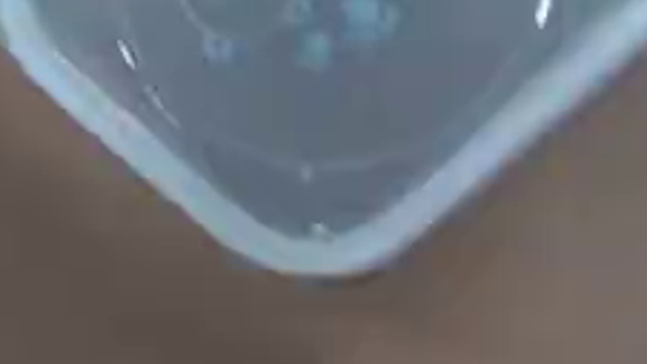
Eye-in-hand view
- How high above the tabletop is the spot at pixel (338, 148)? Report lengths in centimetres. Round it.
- Approximately 0 cm
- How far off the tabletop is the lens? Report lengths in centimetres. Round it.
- Approximately 23 cm
